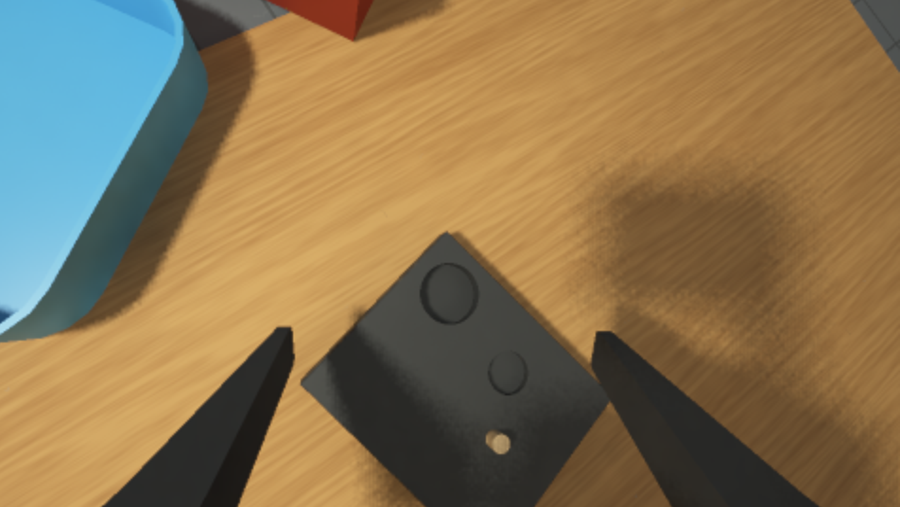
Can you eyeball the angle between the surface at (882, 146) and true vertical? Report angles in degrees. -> 90
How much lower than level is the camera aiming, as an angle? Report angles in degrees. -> 73
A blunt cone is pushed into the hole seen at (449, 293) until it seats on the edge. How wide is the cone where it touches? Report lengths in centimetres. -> 2
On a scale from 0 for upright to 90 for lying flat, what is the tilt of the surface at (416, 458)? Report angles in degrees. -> 90
